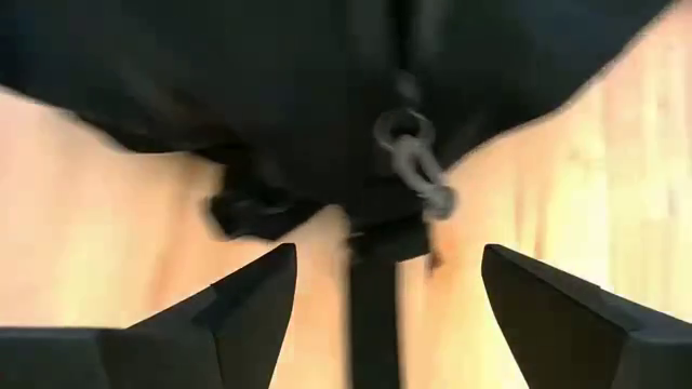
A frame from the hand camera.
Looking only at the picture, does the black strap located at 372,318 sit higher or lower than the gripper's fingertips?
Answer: In the picture, the black strap located at 372,318 appears lower than the gripper's fingertips.
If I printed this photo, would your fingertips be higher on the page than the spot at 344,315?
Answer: Yes.
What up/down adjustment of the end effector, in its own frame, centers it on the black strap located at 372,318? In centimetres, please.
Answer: Shift 5cm down.
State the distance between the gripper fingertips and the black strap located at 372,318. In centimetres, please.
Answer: Around 7cm, I'd say.
